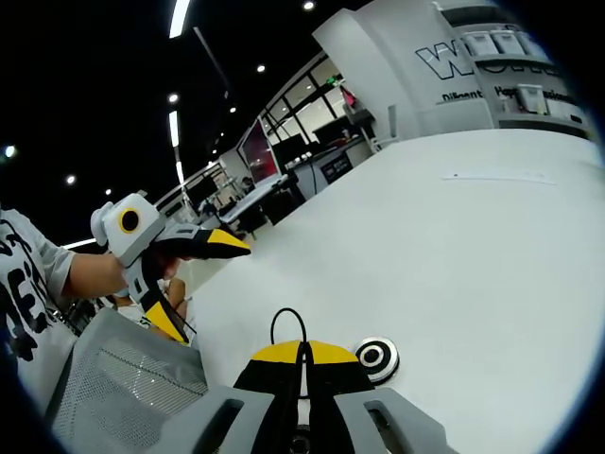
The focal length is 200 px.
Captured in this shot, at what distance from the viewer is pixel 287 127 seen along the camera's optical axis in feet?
12.812

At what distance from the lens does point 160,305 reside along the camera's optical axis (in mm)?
137

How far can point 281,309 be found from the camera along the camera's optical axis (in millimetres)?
266

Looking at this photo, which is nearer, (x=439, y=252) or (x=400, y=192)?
(x=439, y=252)

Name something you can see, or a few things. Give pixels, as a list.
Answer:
- thin black rubber ring (288, 323)

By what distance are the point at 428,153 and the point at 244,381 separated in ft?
2.455

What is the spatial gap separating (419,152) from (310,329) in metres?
0.713

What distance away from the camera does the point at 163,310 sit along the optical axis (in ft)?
0.440

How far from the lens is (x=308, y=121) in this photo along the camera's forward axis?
3449mm

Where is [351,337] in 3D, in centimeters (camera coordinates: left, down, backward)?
(-4.8, 9.6, -18.4)

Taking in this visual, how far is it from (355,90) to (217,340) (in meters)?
2.653

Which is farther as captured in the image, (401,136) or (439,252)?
(401,136)

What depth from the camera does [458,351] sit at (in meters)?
0.109

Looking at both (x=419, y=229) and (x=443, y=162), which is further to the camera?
(x=443, y=162)

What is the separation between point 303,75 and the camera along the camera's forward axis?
271.0 centimetres

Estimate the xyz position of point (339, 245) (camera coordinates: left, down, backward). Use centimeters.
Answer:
(-6.3, 0.5, -34.7)

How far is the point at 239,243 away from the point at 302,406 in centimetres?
17.1

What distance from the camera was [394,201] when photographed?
380mm
